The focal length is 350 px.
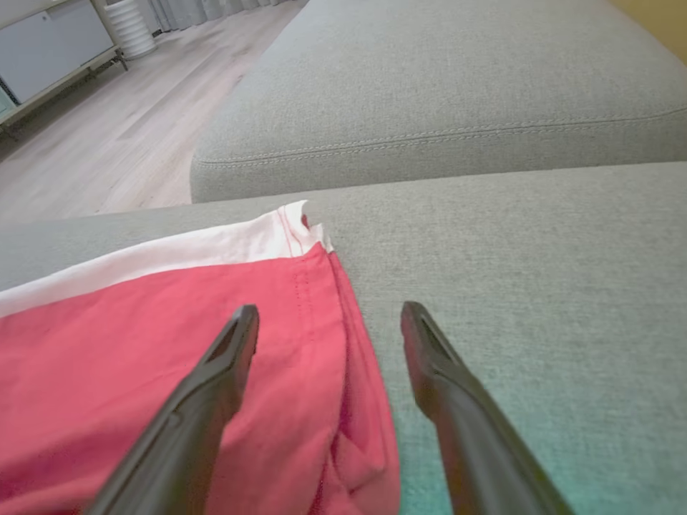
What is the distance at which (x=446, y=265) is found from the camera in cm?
16.5

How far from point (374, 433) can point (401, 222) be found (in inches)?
4.71

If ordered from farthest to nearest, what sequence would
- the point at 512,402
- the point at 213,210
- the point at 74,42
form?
the point at 74,42 → the point at 213,210 → the point at 512,402

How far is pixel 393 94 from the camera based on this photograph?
0.38 metres

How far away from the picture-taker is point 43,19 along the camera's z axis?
6.136 ft

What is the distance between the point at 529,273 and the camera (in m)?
0.15

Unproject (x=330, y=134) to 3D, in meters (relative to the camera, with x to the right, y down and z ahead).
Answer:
(-0.014, -0.127, 0.376)

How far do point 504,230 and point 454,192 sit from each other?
0.05m

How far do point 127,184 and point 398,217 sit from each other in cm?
126.9

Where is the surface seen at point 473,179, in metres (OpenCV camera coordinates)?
(0.080, -0.048, 0.227)

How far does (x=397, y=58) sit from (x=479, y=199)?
28.6cm

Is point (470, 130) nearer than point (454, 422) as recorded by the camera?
No

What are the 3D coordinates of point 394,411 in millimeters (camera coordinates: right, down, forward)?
(17, 52, 117)

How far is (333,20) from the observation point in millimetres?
594

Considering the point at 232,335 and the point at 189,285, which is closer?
the point at 232,335

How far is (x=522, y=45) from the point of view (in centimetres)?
39.7

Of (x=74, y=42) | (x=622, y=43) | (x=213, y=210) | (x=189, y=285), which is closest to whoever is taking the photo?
(x=189, y=285)

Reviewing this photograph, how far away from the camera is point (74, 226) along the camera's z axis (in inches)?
10.95

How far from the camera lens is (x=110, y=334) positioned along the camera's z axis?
146 millimetres

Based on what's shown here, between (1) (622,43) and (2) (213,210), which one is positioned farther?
(1) (622,43)

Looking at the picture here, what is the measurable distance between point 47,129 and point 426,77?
2.36 m

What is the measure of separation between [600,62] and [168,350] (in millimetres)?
449

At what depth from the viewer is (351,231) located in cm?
19.9
